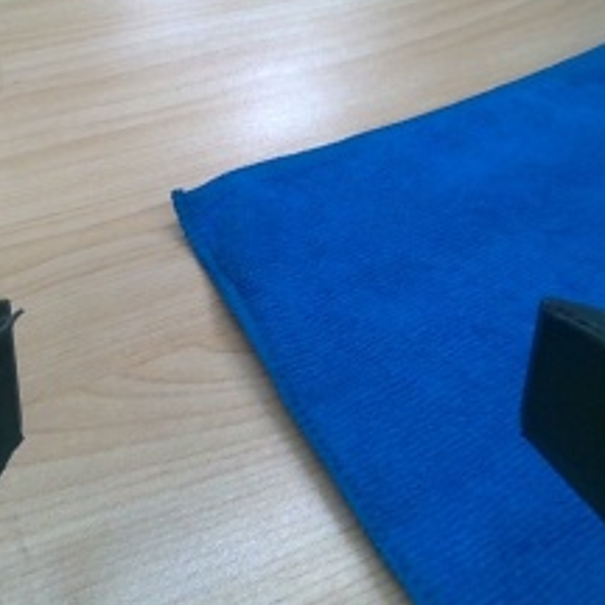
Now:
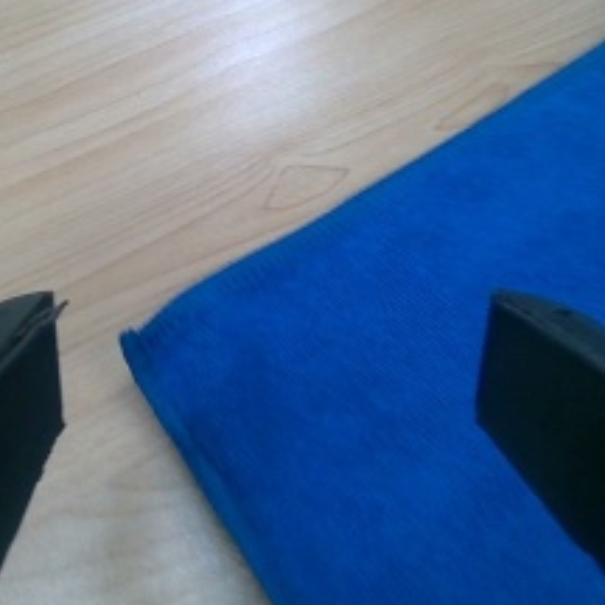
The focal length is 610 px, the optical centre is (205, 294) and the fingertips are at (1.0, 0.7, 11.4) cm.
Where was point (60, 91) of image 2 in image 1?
[113, 77]
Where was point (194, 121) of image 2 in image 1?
[224, 116]
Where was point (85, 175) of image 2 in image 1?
[126, 143]
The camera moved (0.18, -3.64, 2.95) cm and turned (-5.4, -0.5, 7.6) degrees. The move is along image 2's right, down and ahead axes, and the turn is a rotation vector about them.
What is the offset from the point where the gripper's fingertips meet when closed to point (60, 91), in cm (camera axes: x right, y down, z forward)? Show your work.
Same point in image 1: (113, 77)
Lens distortion: small
Without the rotation = (113, 77) rotated by (5.4, 0.5, -7.6) degrees = (82, 25)
Disparity in y = 25 - 91 = -66 px
Pixels from centre = 25 - 294 = -269 px
Depth = (focal length × move down - pixels from centre × move ahead) / disparity = (610 × (-3.64) - (-269) × 2.95) / (-66) = (-2220.4 - (-793.55)) / (-66) = -1426.85 / (-66) = 21.6 cm
Right of the camera = (x - centre x) × depth / focal length = (60 - 205) × 21.6 / 610 = -5.1 cm
Down from the camera = (y - centre y) × depth / focal length = (91 - 294) × 21.6 / 610 = -7.2 cm
From the fingertips = (right, down, depth) - fingertips = (-5.1, -7.2, 21.6) - (1.0, 0.7, 11.4) = (-6.1, -7.9, 10.2) cm
Between the fingers? no
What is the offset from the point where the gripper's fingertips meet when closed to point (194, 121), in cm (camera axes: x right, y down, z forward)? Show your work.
Same point in image 1: (224, 116)
Lens distortion: small
Without the rotation = (224, 116) rotated by (5.4, 0.5, -7.6) degrees = (202, 50)
Disparity in y = 50 - 121 = -71 px
Pixels from centre = 50 - 294 = -244 px
Depth = (focal length × move down - pixels from centre × move ahead) / disparity = (610 × (-3.64) - (-244) × 2.95) / (-71) = (-2220.4 - (-719.8)) / (-71) = -1500.6 / (-71) = 21.1 cm
Right of the camera = (x - centre x) × depth / focal length = (194 - 205) × 21.1 / 610 = -0.4 cm
Down from the camera = (y - centre y) × depth / focal length = (121 - 294) × 21.1 / 610 = -6.0 cm
From the fingertips = (right, down, depth) - fingertips = (-0.4, -6.0, 21.1) - (1.0, 0.7, 11.4) = (-1.4, -6.7, 9.7) cm
Between the fingers? no
